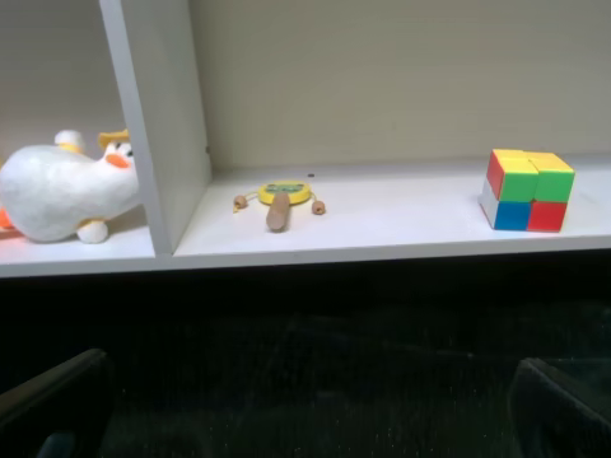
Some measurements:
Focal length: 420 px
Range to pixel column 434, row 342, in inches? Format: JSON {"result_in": 13.5}
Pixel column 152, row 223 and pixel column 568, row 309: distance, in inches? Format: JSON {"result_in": 14.2}
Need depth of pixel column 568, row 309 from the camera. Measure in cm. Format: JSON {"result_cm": 36.7}
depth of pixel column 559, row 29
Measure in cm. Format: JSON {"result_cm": 42.4}
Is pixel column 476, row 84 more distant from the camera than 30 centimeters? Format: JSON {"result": true}
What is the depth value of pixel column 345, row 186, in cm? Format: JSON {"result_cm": 43.0}
